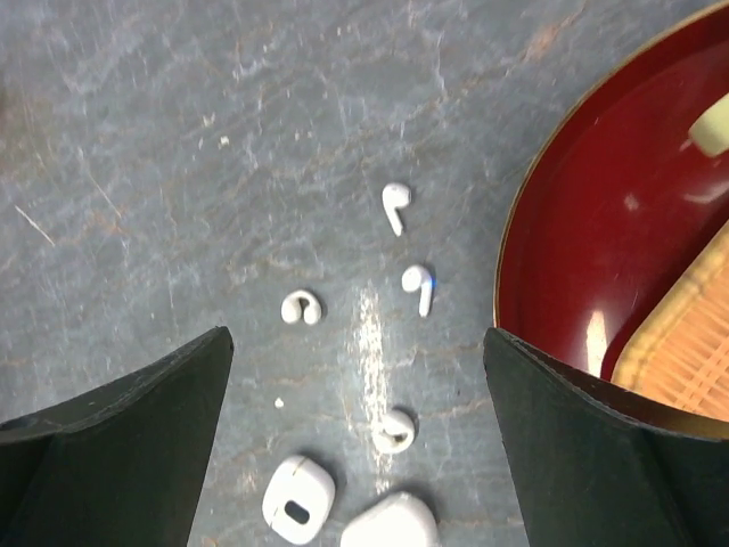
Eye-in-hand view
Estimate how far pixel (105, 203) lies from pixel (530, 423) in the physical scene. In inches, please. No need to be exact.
16 in
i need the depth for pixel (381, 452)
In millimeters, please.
295 mm
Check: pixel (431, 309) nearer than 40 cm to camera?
yes
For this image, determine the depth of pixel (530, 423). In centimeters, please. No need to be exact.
11 cm
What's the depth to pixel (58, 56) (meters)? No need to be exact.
0.42 m
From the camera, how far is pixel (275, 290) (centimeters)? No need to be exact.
33 cm
